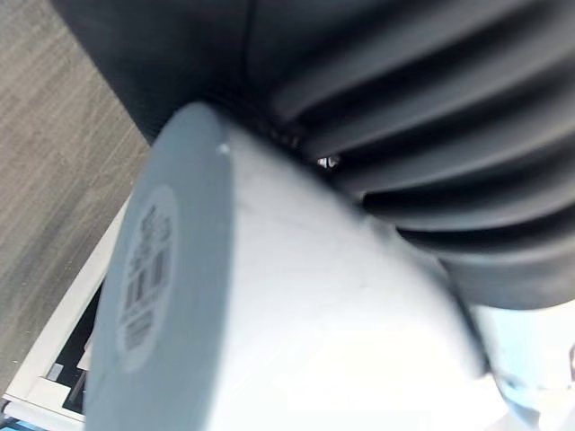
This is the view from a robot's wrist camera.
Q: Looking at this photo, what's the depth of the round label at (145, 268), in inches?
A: 2.7
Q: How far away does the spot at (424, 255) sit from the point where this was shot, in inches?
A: 2.9
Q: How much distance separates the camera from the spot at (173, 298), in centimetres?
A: 5.6
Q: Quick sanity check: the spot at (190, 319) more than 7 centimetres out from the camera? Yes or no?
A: No.
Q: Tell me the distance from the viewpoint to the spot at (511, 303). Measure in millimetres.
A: 66
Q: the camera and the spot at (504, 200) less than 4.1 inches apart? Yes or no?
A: Yes.
